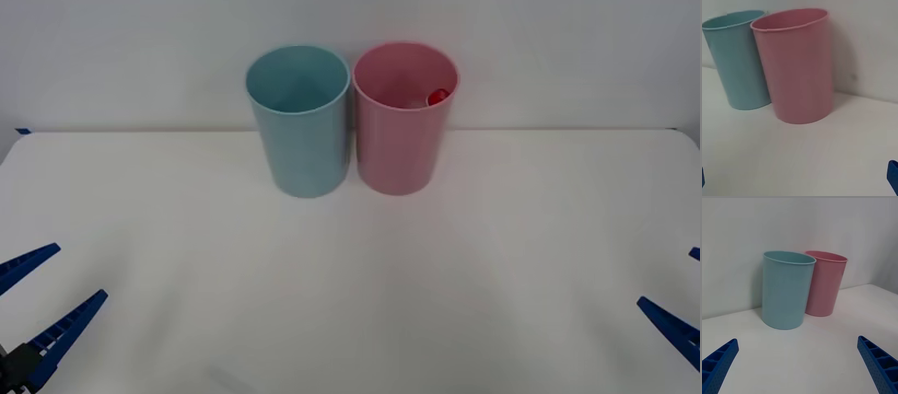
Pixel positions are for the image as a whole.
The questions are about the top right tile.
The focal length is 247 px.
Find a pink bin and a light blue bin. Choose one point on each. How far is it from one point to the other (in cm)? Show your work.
Pink bin: at (798, 68), depth ≈ 48.9 cm
Light blue bin: at (737, 62), depth ≈ 57.2 cm
Difference across the image ≈ 14.3 cm
Depth difference = 57.2 - 48.9 = 8.3 cm
Total distance = √(difference across the image² + depth difference²) = √(14.3² + 8.3²) = 16.5 cm
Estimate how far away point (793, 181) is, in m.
0.422
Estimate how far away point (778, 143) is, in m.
0.514
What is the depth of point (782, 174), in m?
0.439
